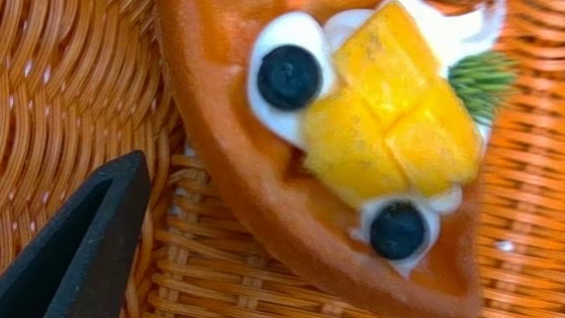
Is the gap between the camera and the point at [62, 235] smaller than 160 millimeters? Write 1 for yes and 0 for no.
1
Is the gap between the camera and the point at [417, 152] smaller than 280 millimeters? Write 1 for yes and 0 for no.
1
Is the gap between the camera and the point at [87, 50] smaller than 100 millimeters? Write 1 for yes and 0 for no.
0
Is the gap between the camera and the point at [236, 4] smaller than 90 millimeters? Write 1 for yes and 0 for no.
0
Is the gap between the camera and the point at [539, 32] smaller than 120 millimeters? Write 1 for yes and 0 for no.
0
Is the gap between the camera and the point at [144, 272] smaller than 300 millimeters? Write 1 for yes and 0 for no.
1
